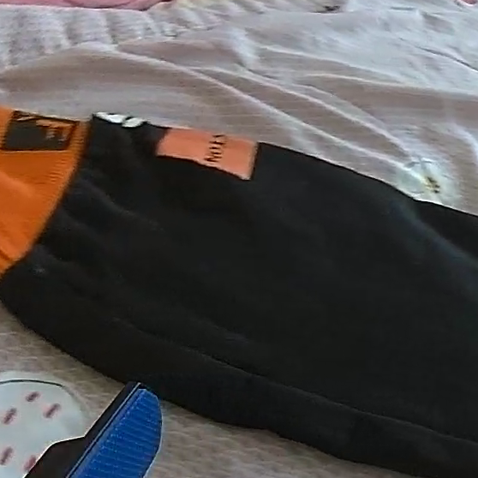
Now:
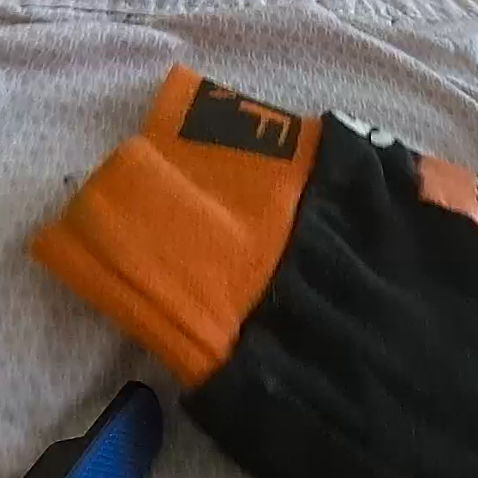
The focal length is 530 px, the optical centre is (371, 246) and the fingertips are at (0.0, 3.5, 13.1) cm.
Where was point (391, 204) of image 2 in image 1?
[136, 162]
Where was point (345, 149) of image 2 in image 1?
[102, 134]
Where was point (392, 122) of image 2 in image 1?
[150, 110]
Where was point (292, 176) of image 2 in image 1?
[68, 158]
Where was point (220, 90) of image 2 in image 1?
[25, 116]
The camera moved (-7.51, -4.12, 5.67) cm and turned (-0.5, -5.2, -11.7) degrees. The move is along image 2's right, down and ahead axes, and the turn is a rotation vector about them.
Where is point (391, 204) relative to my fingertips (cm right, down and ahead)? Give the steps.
Same point in image 1: (136, 162)
Lens distortion: too large to triangulate
Estimated depth ≈ 15.1 cm
Right of the camera = (x − centre x) × depth / focal length = (391 − 371) × 15.1 / 530 = 0.6 cm
Down from the camera = (y − centre y) × depth / focal length = (204 − 246) × 15.1 / 530 = -1.2 cm
From the fingertips = (right, down, depth) − fingertips = (0.6, -1.2, 15.1) − (0.0, 3.5, 13.1) = (0.6, -4.7, 2.0) cm
Between the fingers? no
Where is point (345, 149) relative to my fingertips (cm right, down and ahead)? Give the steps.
Same point in image 1: (102, 134)
Lens distortion: too large to triangulate
Estimated depth ≈ 15.3 cm
Right of the camera = (x − centre x) × depth / focal length = (345 − 371) × 15.3 / 530 = -0.8 cm
Down from the camera = (y − centre y) × depth / focal length = (149 − 246) × 15.3 / 530 = -2.8 cm
From the fingertips = (right, down, depth) − fingertips = (-0.8, -2.8, 15.3) − (0.0, 3.5, 13.1) = (-0.8, -6.3, 2.2) cm
Between the fingers? no
